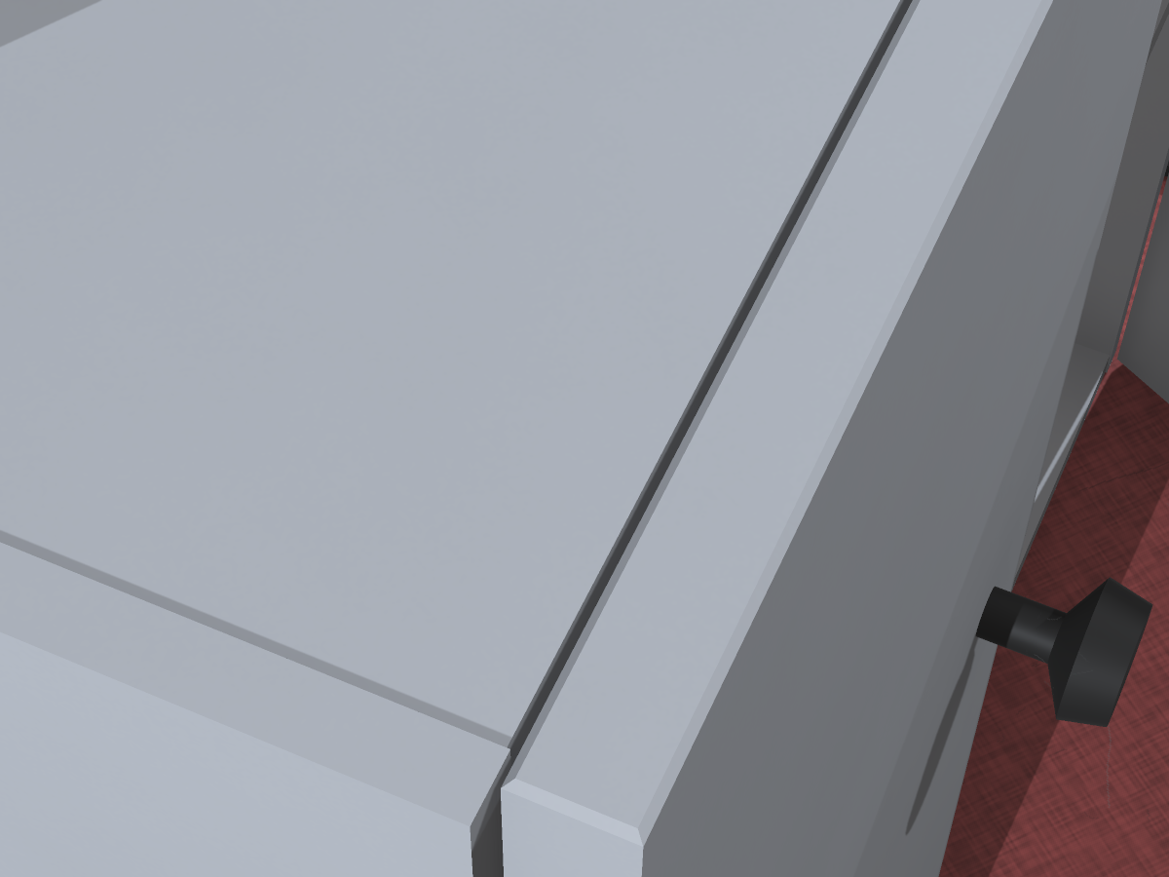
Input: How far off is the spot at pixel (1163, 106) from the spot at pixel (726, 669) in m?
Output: 0.503
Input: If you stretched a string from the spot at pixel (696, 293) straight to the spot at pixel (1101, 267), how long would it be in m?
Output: 0.526
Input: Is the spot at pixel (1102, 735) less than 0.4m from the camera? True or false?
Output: false
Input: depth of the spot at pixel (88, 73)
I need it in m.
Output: 0.299
